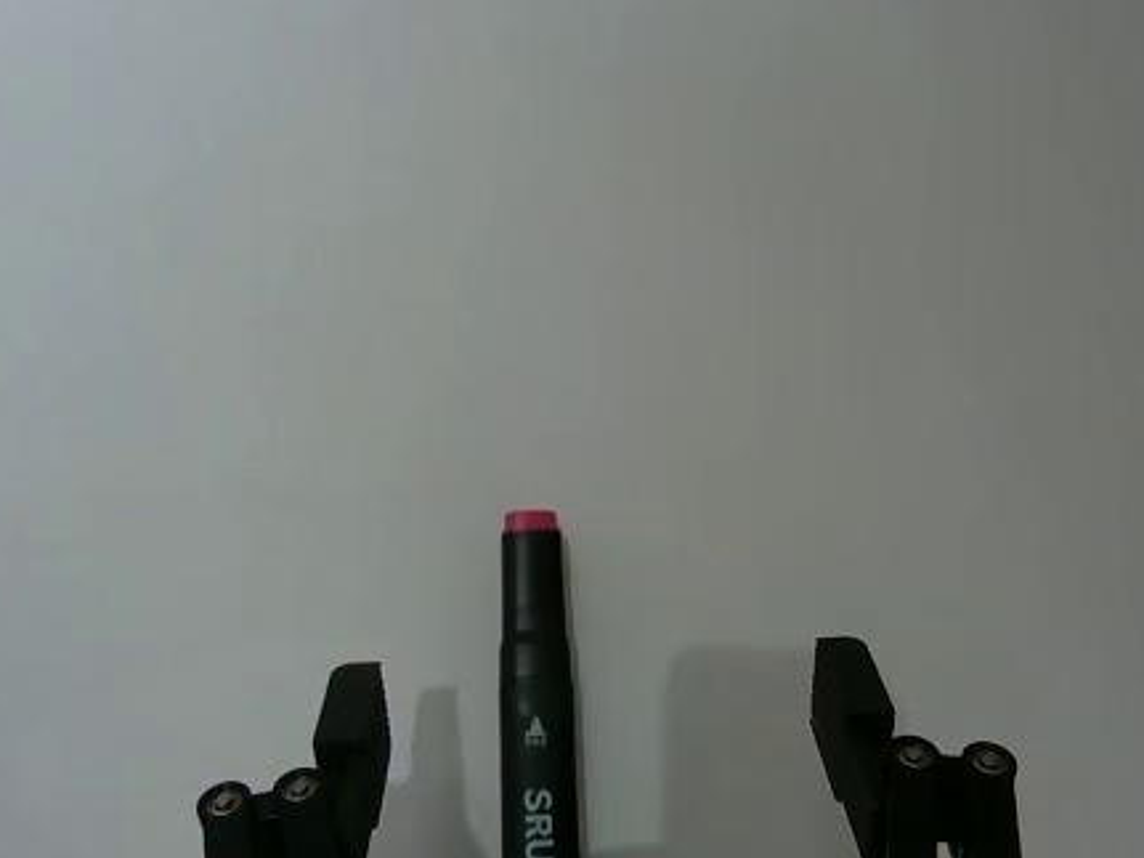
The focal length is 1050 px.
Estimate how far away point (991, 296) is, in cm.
28.0
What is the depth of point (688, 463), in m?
0.253
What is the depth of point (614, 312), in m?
0.269
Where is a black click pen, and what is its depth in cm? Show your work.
Position in the image: (537, 686)
Edges: (499, 714), (574, 713)
Apparent size = √((574 − 499)² + (714 − 713)²) = 75 px
Real size ≈ 1.5 cm
Distance from the camera = focal length × real size ÷ apparent size = 1050 × 1.5 ÷ 75 = 21.0 cm
